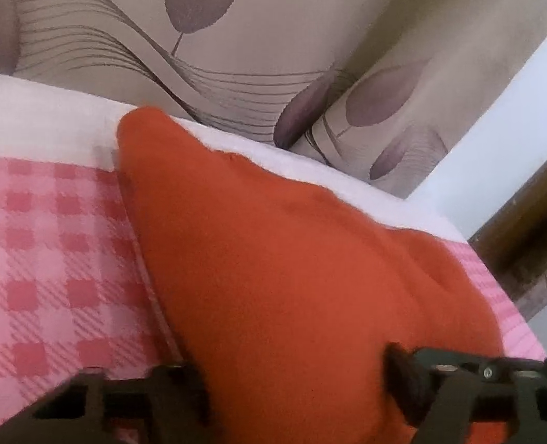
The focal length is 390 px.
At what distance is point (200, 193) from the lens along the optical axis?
15.5 cm

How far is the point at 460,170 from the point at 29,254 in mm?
602

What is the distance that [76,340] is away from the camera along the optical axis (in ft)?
0.407

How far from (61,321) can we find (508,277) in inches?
52.10

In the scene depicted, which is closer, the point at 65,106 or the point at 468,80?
the point at 65,106

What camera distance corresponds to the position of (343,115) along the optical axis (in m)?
0.356

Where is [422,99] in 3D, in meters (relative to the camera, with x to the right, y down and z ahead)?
(0.149, -0.129, 0.360)

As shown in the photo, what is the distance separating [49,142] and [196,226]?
4.80 inches

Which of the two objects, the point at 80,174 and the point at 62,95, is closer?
the point at 80,174

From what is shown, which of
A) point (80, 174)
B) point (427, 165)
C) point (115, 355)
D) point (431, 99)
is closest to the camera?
point (115, 355)

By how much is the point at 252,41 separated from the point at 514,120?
471 mm

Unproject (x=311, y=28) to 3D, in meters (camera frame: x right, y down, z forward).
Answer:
(0.028, -0.166, 0.299)

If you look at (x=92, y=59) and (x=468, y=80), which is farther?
(x=468, y=80)

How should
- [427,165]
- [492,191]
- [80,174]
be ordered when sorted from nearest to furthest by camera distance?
[80,174] < [427,165] < [492,191]

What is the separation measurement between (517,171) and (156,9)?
736 millimetres

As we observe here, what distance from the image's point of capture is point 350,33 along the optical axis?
0.315 m

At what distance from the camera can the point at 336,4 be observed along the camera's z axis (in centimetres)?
28.8

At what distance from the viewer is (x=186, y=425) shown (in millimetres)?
71

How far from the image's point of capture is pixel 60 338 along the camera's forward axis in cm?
12.1

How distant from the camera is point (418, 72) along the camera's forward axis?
12.46 inches

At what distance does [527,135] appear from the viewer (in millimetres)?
582

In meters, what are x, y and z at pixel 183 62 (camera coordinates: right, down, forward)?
(-0.073, -0.126, 0.280)

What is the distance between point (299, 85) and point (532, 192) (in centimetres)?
77.9
